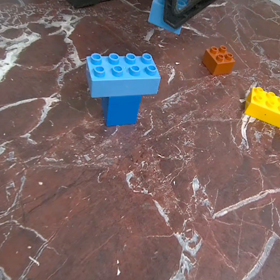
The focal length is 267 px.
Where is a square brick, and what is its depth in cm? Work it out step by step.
Location: (122, 108)
Endpoints: (103, 111), (139, 110)
Size in the image = sqrt((139 - 103)**2 + (111 - 110)**2) = 36 px
True size ~ 3.6 cm
Distance = focal length * true size / size in the image = 267 * 3.6 / 36 = 26.7 cm
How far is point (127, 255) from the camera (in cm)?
20.4
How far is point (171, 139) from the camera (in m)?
0.285
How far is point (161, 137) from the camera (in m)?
0.284
